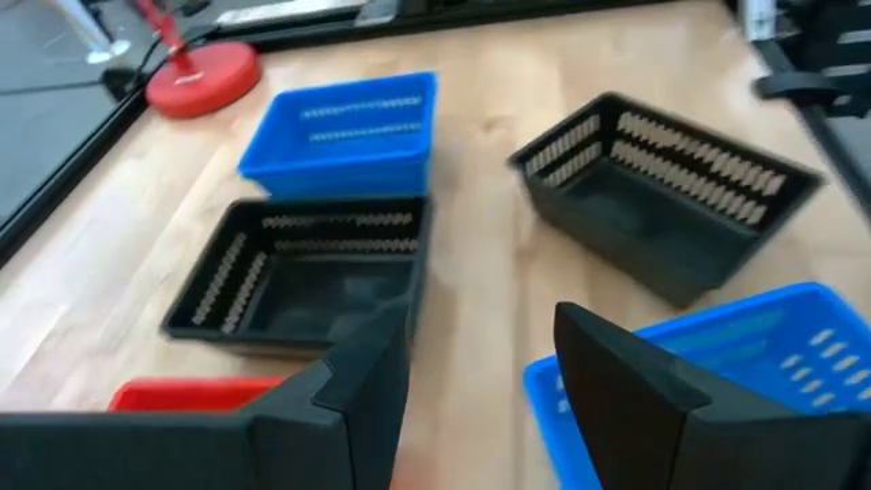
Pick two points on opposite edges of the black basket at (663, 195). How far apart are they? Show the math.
True size ≈ 11.1 cm
Edge pixels: (607, 258), (694, 127)
Size in the image = √((694 − 607)² + (258 − 127)²) = 157 px
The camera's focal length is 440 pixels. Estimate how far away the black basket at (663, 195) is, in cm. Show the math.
Depth = focal length × true size ÷ size in the image = 440 × 11.1 ÷ 157 = 31.1 cm
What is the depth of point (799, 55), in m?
0.541
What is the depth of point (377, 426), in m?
0.080
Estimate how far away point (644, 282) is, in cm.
28.5
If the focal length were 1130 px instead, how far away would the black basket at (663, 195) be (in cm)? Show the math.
Depth = focal length × true size ÷ size in the image = 1130 × 11.1 ÷ 157 = 79.9 cm
